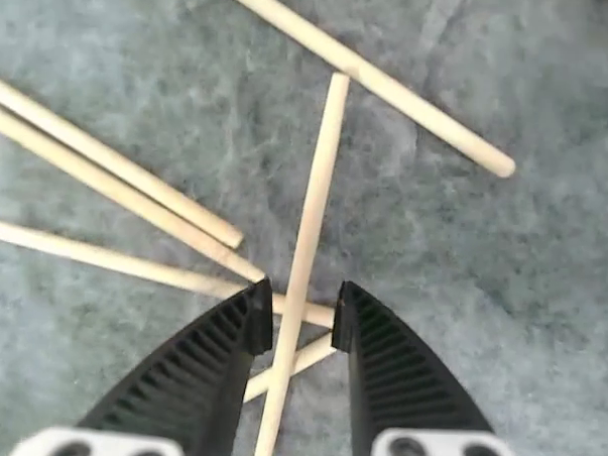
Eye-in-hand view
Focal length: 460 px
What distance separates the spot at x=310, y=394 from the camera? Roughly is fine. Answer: 16 cm
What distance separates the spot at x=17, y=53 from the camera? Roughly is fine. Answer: 15 cm
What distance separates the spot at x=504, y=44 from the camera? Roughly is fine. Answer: 12 cm
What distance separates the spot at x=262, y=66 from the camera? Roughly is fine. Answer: 14 cm
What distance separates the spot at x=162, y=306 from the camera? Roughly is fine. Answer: 16 cm
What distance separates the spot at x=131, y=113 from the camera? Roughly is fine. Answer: 15 cm
